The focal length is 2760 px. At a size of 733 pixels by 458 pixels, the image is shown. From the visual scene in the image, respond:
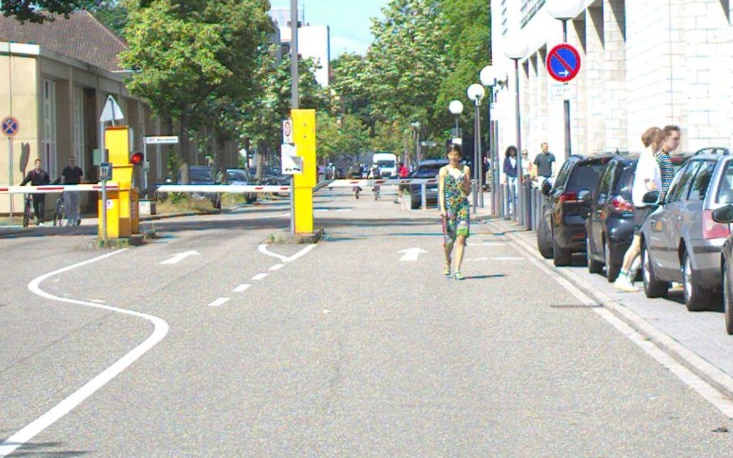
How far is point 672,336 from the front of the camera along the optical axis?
23.2 metres

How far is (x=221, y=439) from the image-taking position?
1533 centimetres

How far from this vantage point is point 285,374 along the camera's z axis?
19705 millimetres

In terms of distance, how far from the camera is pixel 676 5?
152 feet

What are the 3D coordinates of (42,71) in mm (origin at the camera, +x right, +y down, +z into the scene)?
(-9265, -4471, 78533)

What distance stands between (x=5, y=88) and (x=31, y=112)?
1.13 m

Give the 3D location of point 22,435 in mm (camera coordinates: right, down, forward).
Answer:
(-1959, 1167, 15665)

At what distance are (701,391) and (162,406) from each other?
363cm

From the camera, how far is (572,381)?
62.7 ft

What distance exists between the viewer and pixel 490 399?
17716mm

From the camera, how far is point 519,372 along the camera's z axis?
2012 centimetres

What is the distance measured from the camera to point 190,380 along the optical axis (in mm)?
19469

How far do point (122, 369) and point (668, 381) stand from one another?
163 inches

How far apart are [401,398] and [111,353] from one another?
4771mm

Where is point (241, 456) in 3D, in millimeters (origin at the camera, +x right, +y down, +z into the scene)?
(-653, 1183, 14423)

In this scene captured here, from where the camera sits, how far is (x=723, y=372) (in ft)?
63.6
